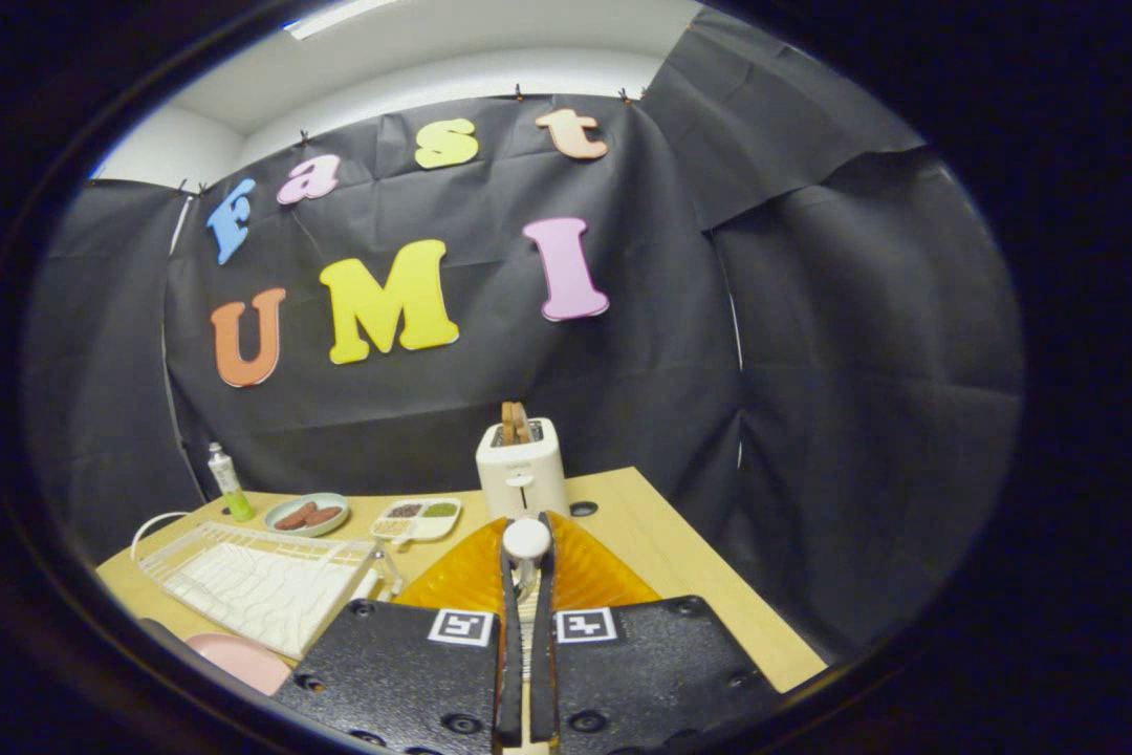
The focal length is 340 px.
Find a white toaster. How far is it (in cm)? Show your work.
Position in the image: (521, 470)
Opposite edges: (479, 478), (562, 465)
Apparent size = √((562 - 479)² + (478 - 465)²) = 84 px
Real size ≈ 11.6 cm
Distance from the camera = focal length · real size / apparent size = 340 · 11.6 / 84 = 47.0 cm
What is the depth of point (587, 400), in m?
0.785
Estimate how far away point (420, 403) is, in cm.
75.0
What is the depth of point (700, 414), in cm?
76.4
